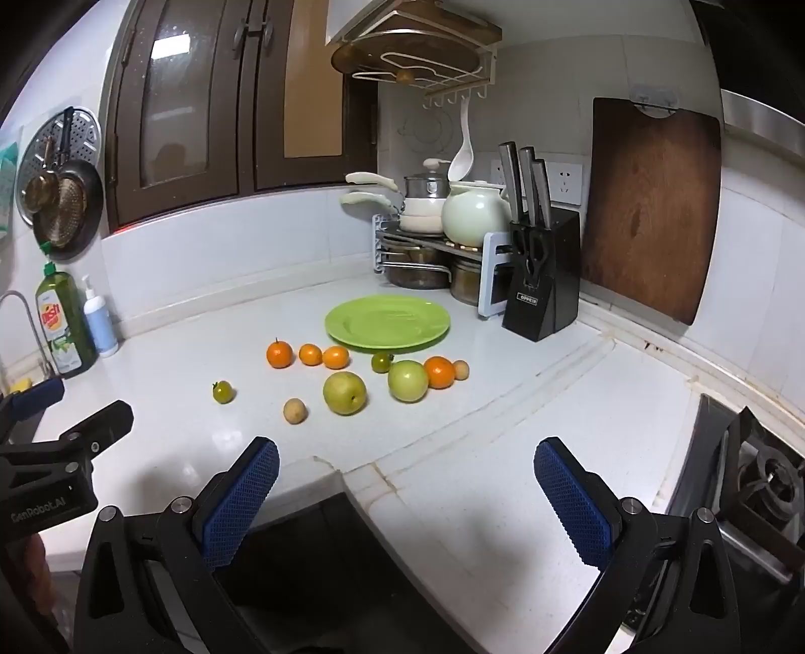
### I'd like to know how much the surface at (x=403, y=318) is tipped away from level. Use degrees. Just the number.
3

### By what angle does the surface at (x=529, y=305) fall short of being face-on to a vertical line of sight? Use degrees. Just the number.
83

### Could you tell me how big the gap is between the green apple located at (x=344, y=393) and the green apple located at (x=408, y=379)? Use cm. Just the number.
3.0

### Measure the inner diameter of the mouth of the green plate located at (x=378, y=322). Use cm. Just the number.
19.3

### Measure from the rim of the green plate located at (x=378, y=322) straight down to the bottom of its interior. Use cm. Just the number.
1.5

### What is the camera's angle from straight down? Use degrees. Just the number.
64

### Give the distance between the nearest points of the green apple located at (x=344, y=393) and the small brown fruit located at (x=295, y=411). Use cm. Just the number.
2.4

